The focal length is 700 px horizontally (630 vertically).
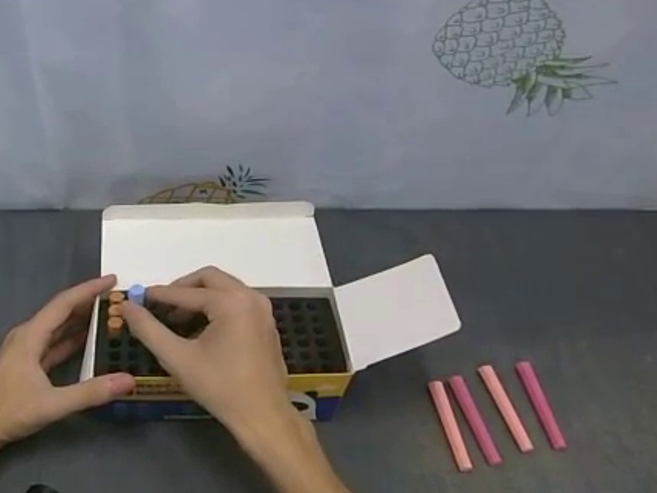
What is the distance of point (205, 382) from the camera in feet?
1.380

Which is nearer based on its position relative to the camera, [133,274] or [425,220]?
[133,274]

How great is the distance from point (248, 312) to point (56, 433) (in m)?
0.194

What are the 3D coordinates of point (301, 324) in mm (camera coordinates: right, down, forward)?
(-20, 64, 532)

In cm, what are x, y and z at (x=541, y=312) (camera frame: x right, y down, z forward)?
(17.2, 6.1, 66.4)

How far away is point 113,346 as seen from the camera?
488 mm

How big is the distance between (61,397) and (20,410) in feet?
0.093

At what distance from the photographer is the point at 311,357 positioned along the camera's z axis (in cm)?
51.3

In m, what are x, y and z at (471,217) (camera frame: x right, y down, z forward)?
(0.132, -0.031, 0.740)

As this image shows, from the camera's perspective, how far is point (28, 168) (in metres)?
0.578

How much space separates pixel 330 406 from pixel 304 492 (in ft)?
0.441

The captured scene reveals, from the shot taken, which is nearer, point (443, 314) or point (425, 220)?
point (443, 314)

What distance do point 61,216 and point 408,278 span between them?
12.90 inches

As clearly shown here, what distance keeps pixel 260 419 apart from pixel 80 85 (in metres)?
0.306

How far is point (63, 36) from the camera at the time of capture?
471 mm

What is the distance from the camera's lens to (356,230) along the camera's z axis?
726 mm

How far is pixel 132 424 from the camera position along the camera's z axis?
1.668 feet

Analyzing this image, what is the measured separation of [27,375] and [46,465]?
0.257ft

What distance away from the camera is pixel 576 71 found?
60.7 centimetres

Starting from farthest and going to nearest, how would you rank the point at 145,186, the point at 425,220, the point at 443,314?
1. the point at 425,220
2. the point at 145,186
3. the point at 443,314

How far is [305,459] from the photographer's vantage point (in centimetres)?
41.7

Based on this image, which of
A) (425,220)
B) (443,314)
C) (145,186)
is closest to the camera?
(443,314)
